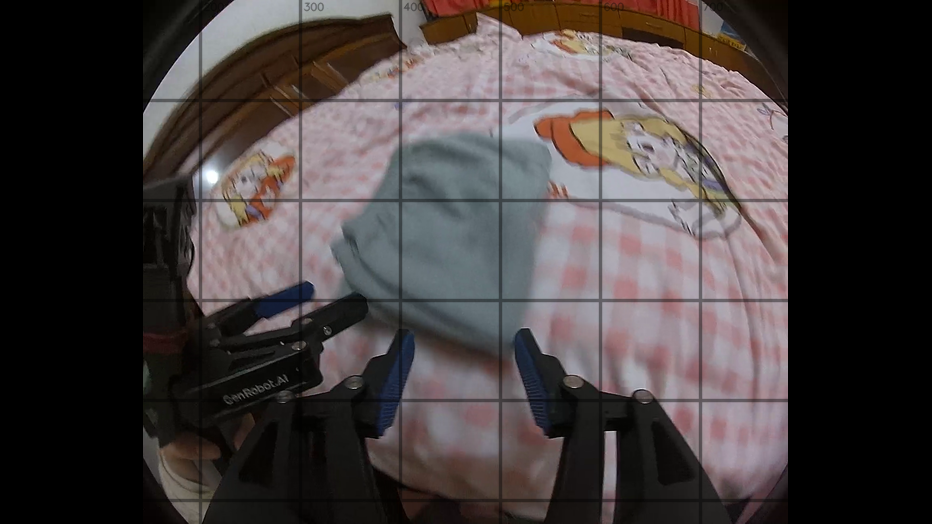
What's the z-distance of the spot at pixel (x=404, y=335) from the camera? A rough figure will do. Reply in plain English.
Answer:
111 millimetres or so.
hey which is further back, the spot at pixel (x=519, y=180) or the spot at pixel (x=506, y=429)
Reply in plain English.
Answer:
The spot at pixel (x=519, y=180) lies farther out.
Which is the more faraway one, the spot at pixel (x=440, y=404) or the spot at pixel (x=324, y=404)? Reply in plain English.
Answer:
The spot at pixel (x=440, y=404) is more distant.
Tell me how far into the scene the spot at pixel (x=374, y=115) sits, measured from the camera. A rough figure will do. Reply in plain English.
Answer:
Its depth is about 426 millimetres.
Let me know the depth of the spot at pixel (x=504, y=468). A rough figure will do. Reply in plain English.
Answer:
Depth: 121 millimetres.
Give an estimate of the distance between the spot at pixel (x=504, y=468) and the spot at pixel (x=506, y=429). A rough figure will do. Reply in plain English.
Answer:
29 millimetres
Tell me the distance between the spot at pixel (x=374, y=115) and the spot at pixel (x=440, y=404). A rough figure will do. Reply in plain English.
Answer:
About 535 millimetres apart.
